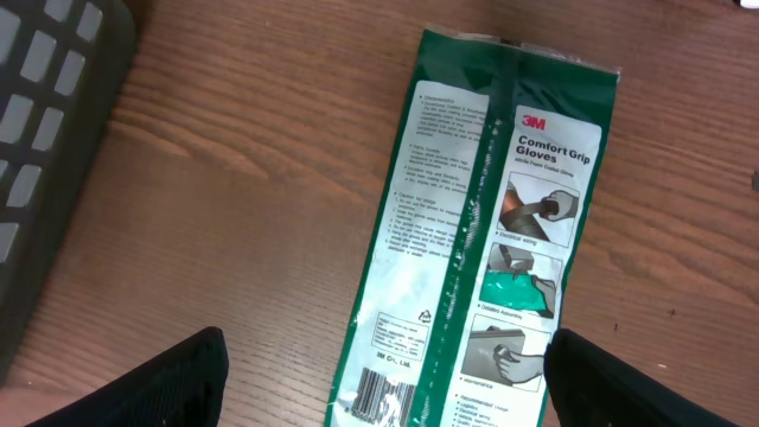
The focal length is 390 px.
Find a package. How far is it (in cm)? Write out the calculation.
Pixel: (510, 104)
Edges: (376, 223), (569, 268)
Apparent span = sqrt((569 - 376)^2 + (268 - 223)^2) = 198 px
Actual span: about 12.9 cm
Depth = focal length * actual span / apparent span = 390 * 12.9 / 198 = 25.4 cm
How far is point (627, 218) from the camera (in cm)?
26.0
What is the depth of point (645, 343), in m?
0.253
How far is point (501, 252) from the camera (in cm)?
24.8
